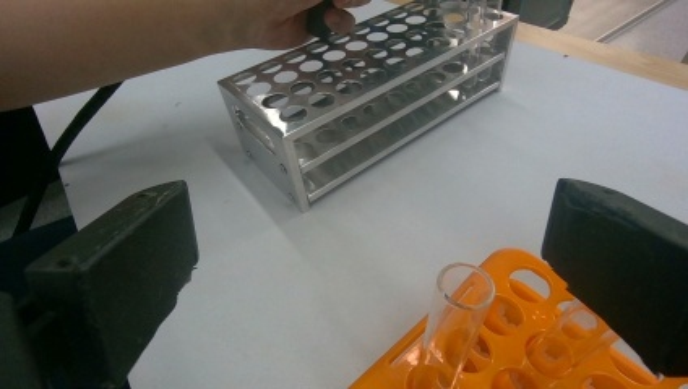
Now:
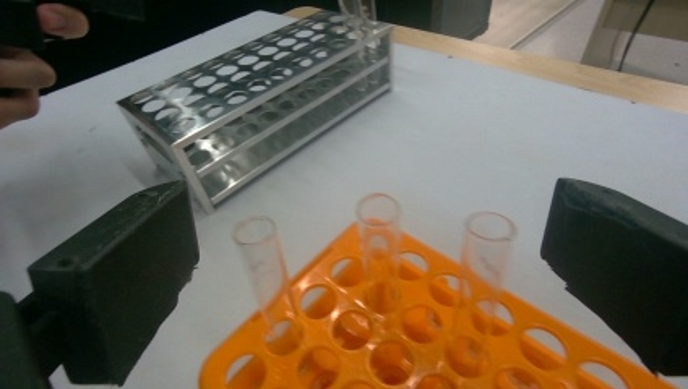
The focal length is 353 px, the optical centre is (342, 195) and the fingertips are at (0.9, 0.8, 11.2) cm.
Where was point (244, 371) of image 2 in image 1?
out of view
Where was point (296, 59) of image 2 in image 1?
[410, 48]
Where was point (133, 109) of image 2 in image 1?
[236, 91]
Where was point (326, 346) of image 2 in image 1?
out of view
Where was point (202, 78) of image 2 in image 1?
[307, 62]
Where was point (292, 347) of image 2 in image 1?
out of view
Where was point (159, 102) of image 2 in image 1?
[265, 86]
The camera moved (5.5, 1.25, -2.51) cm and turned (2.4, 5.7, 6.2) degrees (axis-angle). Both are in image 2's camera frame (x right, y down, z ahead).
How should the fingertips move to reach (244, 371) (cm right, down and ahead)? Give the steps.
Match in image 1: out of view, so can't triangulate
Depth by eye ≈ 15.6 cm
Right of the camera = (x − centre x) × depth ÷ focal length = (244 − 342) × 15.6 ÷ 353 = -4.3 cm
Down from the camera = (y − centre y) × depth ÷ focal length = (371 − 195) × 15.6 ÷ 353 = 7.8 cm
From the fingertips = (right, down, depth) − fingertips = (-4.3, 7.8, 15.6) − (0.9, 0.8, 11.2) = (-5.2, 7.0, 4.4) cm
Would the fingertips close on that exact spot? no
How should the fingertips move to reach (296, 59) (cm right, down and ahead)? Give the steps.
Match in image 1: (410, 48)
Lens distortion: small
With the camera's turn undone = (410, 48) rotated by (-2.4, -5.7, -6.2) degrees = (358, 62)
Shift in x = 358 − 296 = 62 px
Pixels from centre = 358 − 342 = 16 px
Depth = (focal length × move right − pixels from centre × move ahead) ÷ shift = (353 × 5.5 − 16 × (-2.51)) ÷ 62 = (1941.5 − (-40.16)) ÷ 62 = 1981.66 ÷ 62 = 32.0 cm
Right of the camera = (x − centre x) × depth ÷ focal length = (296 − 342) × 32.0 ÷ 353 = -4.2 cm
Down from the camera = (y − centre y) × depth ÷ focal length = (59 − 195) × 32.0 ÷ 353 = -12.3 cm
From the fingertips = (right, down, depth) − fingertips = (-4.2, -12.3, 32.0) − (0.9, 0.8, 11.2) = (-5.1, -13.1, 20.8) cm
Would the fingertips close on that exact spot? no
